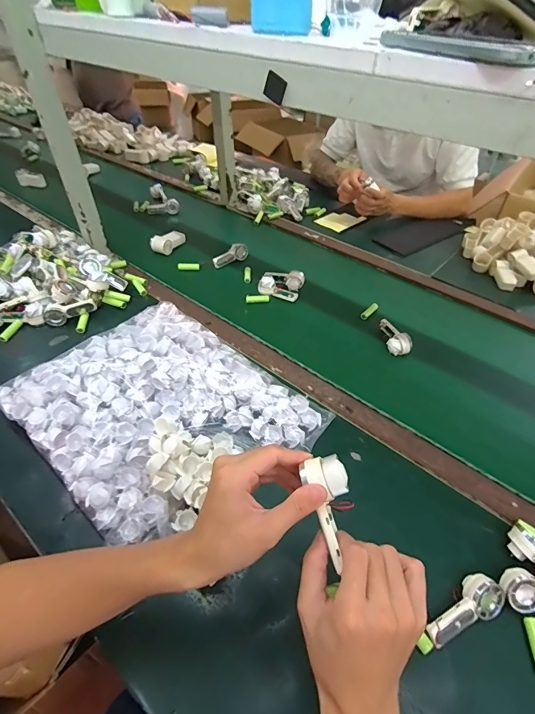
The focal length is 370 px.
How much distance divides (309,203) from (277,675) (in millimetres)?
1116

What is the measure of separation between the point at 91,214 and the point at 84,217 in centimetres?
1.7

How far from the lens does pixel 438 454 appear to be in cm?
53.8

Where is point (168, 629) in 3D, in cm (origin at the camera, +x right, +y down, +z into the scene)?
(-10.5, 29.1, 41.1)

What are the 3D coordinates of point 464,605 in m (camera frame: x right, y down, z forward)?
(0.209, 0.262, 0.386)

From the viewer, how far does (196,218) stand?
1.164 m

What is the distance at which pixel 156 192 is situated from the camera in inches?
48.26

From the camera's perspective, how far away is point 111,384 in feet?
1.818

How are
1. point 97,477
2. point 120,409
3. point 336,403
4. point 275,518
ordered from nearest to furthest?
point 275,518, point 97,477, point 120,409, point 336,403

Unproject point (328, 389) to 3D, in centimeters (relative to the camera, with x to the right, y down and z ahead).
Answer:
(10.6, 5.5, 63.3)

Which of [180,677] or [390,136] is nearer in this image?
[180,677]

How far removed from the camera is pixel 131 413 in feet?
1.806

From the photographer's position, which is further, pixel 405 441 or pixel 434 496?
pixel 405 441

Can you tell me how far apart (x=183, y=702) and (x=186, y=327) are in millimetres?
491

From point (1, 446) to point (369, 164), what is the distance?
1.252 m

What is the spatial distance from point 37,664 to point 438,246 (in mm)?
1233

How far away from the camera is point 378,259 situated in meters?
0.948

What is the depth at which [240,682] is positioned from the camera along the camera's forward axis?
0.387 metres

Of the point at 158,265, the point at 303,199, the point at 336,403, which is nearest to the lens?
the point at 336,403

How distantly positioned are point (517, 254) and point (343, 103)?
0.647 meters

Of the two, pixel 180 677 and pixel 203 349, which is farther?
pixel 203 349

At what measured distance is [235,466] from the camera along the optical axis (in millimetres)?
307

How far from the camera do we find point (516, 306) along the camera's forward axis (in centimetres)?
82.6
